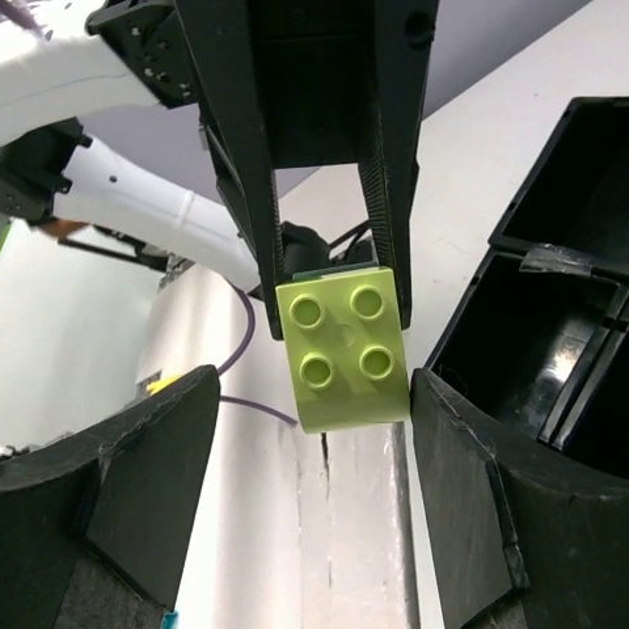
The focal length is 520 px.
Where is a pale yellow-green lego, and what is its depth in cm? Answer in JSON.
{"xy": [342, 334], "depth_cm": 13.9}
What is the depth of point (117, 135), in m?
0.754
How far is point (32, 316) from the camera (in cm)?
216.5
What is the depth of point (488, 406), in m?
0.441
